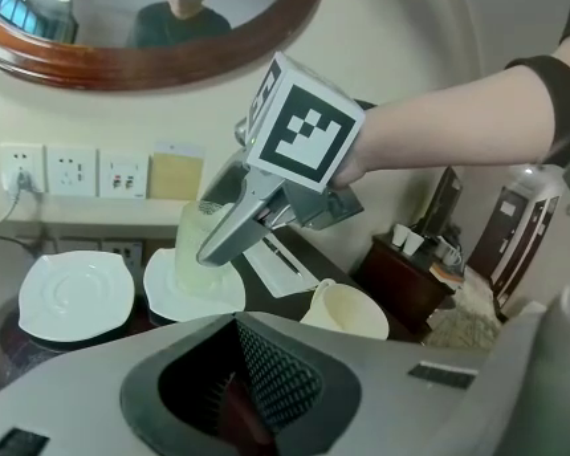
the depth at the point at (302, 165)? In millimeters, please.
137 mm
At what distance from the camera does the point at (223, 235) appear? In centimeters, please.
16.9 cm
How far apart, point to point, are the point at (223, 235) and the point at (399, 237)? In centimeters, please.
111.0 cm
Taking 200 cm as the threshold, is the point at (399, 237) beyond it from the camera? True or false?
False
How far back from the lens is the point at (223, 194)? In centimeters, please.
23.9 cm
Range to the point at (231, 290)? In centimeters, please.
27.7 cm
